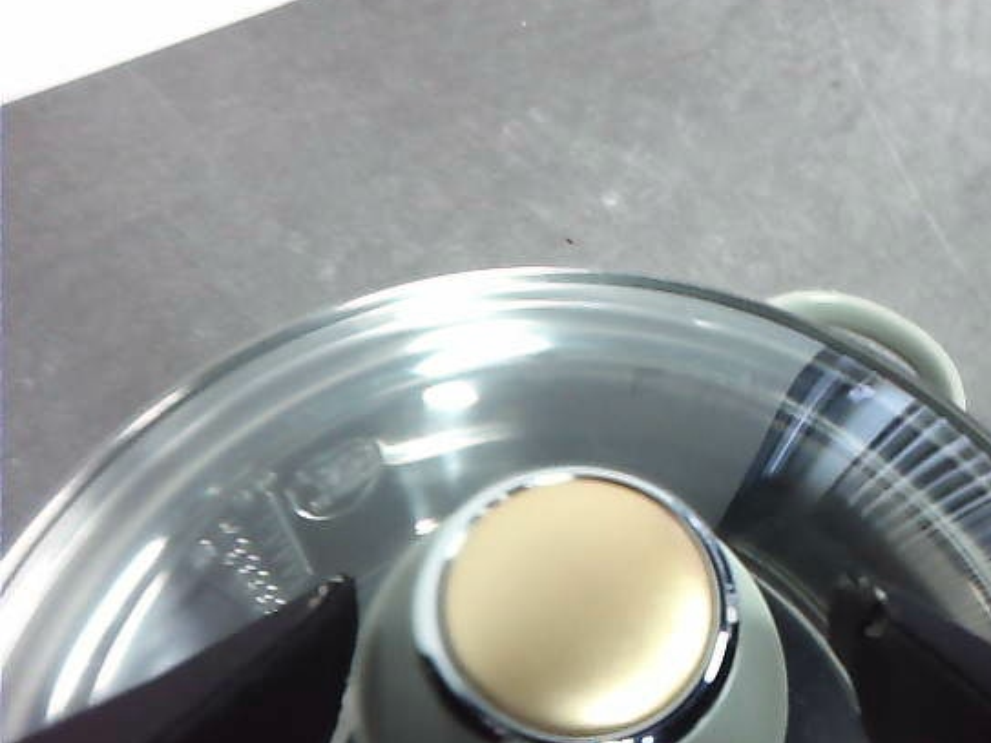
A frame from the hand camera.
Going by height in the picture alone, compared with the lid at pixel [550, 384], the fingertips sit lower.
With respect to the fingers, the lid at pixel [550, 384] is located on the left.
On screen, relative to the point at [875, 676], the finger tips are higher.
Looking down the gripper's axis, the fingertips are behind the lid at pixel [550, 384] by 10.5 cm.
